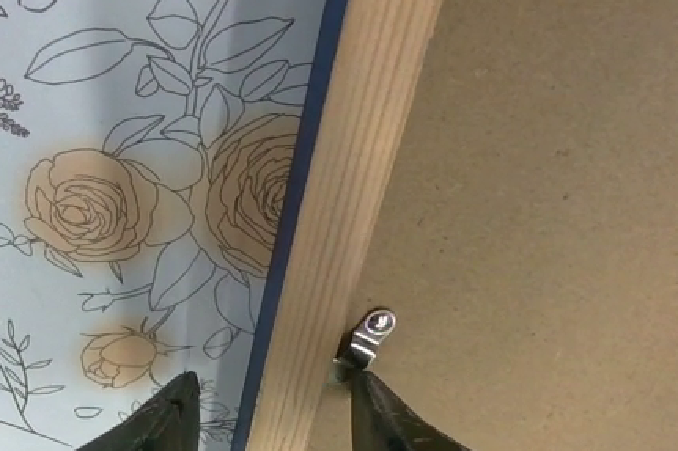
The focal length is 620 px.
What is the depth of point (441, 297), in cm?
14.4
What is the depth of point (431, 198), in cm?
13.0
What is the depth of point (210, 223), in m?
0.134
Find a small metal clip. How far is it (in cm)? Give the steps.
Position in the image: (361, 346)
Edge pixels: (332, 375), (394, 314)
Span in the image = √((394 - 332)² + (375 - 314)²) = 87 px
Real span ≈ 2.1 cm
Distance = focal length · real span / span in the image = 620 · 2.1 / 87 = 15.0 cm
